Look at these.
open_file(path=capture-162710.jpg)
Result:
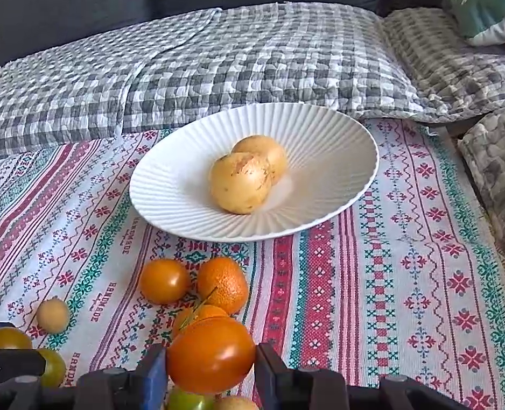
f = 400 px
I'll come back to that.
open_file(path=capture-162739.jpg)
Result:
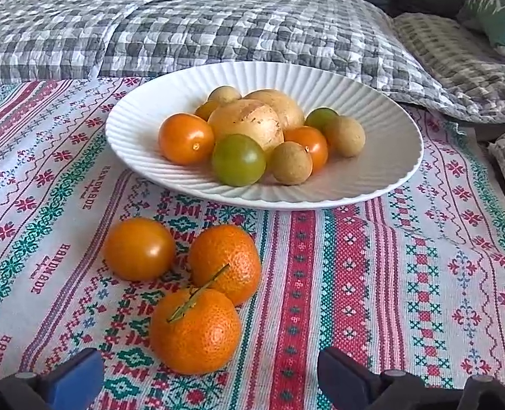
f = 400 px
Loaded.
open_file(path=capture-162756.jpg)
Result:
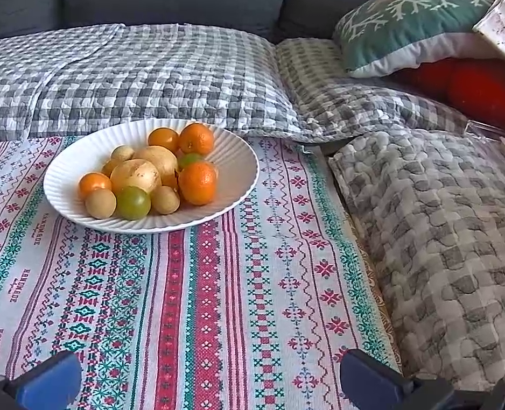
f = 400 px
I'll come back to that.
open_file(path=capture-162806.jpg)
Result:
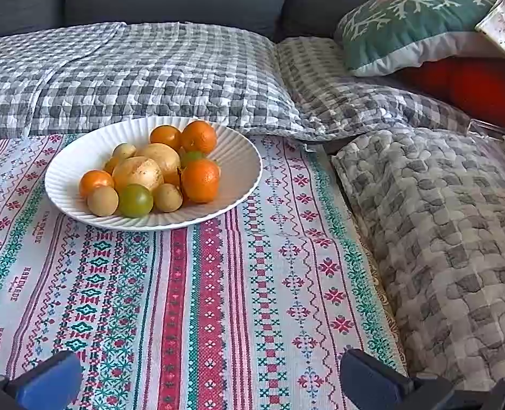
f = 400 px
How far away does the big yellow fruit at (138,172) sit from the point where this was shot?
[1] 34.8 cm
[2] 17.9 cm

[1]

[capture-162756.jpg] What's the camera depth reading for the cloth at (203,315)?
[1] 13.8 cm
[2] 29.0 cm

[2]

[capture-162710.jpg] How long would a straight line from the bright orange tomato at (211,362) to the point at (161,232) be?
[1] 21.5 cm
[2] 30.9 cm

[1]

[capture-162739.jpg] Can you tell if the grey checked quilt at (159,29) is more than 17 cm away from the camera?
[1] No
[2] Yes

[2]

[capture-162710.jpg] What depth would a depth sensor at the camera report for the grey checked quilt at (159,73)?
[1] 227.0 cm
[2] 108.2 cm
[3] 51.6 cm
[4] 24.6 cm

[3]

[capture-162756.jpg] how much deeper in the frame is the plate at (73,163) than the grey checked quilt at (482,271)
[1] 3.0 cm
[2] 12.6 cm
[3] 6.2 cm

[2]

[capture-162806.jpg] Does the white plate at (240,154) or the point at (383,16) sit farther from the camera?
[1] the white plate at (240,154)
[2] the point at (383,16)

[2]

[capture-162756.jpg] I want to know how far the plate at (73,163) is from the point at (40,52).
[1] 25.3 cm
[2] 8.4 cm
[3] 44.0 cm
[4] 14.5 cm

[3]

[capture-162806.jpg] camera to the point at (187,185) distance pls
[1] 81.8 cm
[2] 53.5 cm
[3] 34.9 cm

[3]

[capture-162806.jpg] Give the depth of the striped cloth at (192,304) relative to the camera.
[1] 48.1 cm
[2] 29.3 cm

[2]

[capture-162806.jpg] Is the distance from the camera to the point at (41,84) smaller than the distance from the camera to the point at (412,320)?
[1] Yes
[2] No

[2]

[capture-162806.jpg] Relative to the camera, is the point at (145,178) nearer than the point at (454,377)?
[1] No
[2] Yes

[1]

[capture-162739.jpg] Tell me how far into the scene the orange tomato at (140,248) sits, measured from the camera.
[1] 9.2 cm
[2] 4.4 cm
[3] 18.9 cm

[3]

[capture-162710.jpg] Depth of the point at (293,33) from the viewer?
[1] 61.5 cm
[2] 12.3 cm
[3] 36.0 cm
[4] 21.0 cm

[1]

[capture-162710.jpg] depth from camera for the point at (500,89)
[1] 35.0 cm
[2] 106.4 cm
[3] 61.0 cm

[1]

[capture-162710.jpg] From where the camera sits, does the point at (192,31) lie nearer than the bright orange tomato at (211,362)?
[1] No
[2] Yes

[1]

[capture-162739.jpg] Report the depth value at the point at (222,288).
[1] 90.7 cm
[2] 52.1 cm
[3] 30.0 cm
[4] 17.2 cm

[4]

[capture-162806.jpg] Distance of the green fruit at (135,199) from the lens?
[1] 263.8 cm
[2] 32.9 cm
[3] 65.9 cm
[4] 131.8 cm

[2]

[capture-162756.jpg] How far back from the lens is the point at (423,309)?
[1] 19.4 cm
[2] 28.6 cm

[2]

